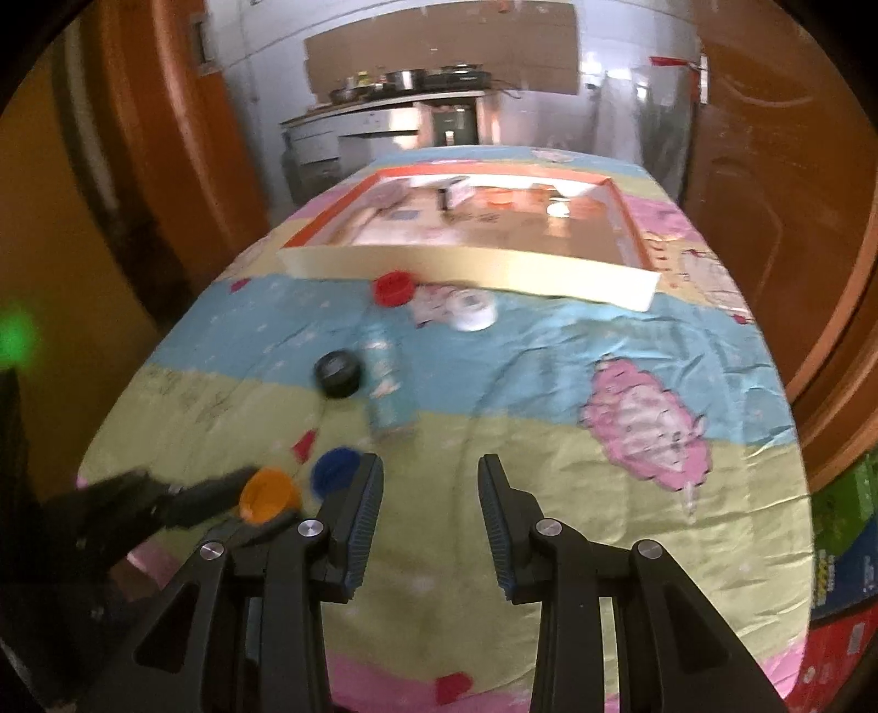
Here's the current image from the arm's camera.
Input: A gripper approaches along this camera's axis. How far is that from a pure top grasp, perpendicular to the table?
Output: Approximately 43°.
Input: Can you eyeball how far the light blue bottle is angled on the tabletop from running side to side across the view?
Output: Approximately 76°.
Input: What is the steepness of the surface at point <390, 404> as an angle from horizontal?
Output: Approximately 4°.
